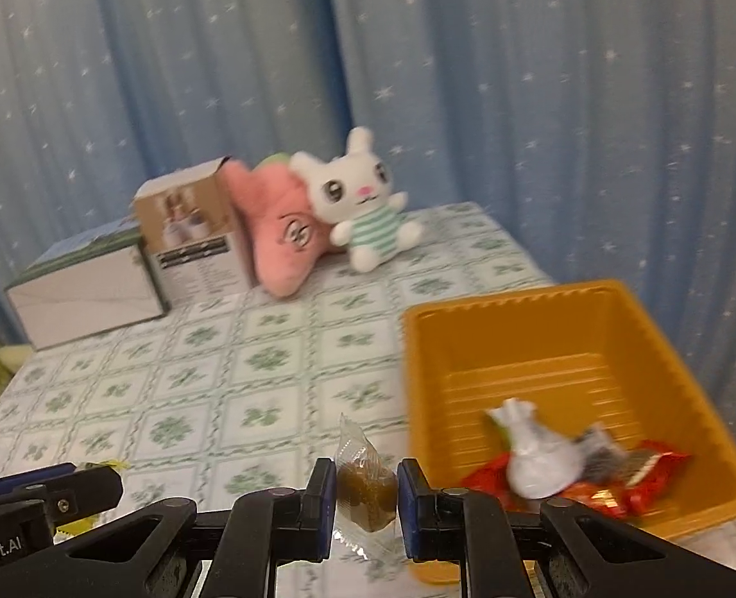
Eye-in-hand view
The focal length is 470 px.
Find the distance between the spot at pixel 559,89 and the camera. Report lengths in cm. 77.2
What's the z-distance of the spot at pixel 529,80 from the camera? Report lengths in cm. 77.8
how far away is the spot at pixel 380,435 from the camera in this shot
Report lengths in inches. 16.1
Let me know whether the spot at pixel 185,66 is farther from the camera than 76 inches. No.
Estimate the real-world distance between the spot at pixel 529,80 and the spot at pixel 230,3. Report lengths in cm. 56.7
